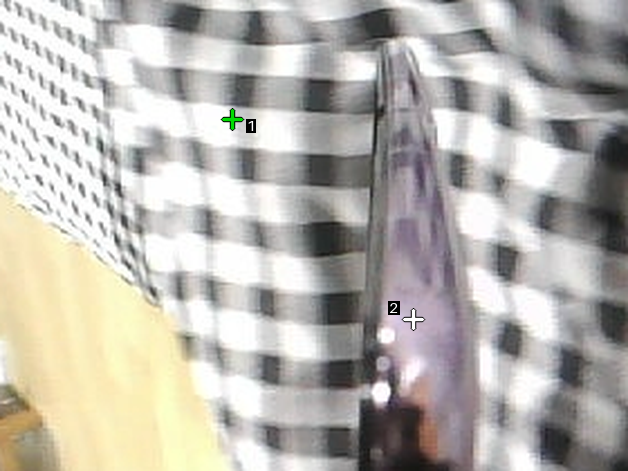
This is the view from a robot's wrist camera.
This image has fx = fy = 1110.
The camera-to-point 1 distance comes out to 31.5 cm.
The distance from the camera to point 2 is 10.4 cm.
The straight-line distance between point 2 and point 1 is 21.7 cm.
